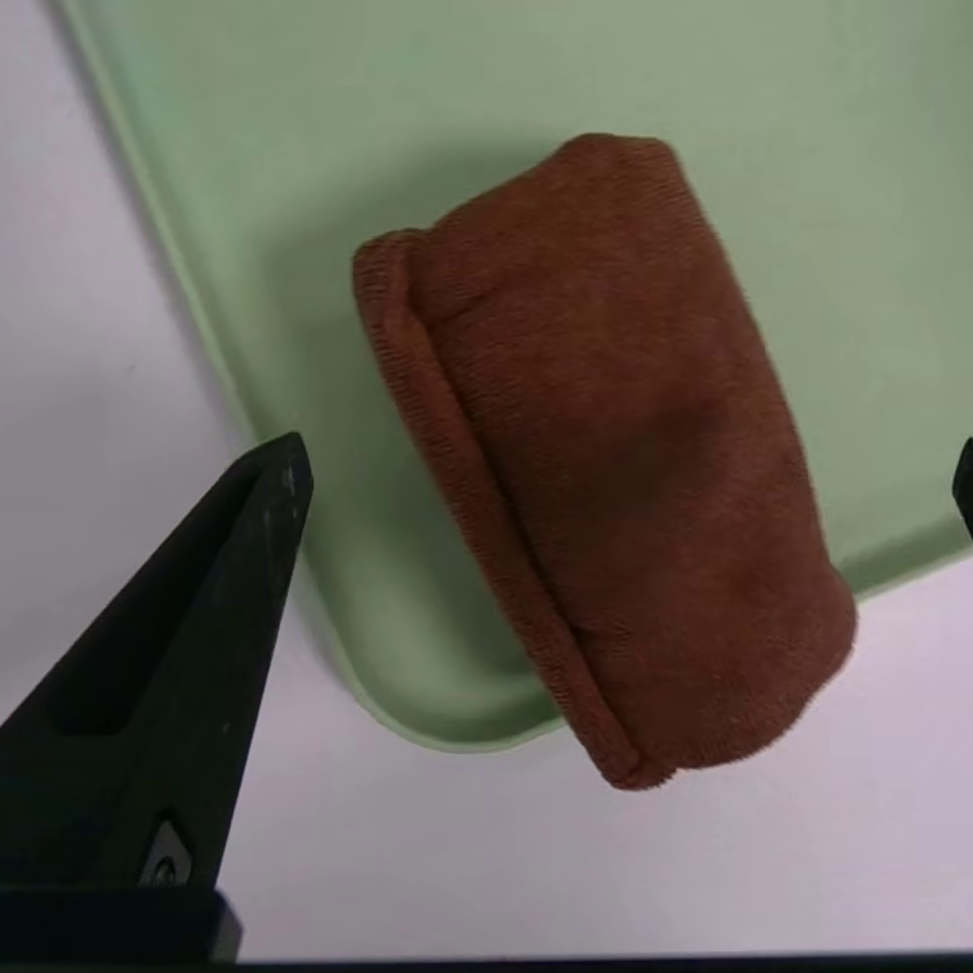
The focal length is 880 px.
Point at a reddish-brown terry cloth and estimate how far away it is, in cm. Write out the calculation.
Pixel: (561, 329)
Edge pixels: (491, 191), (767, 743)
Apparent span = √((767 − 491)² + (743 − 191)²) = 617 px
Physical span ≈ 12.1 cm
Distance from the camera = focal length × physical span ÷ apparent span = 880 × 12.1 ÷ 617 = 17.3 cm
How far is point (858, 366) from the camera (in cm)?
23.6
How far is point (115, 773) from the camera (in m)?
0.070
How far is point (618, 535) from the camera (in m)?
0.166
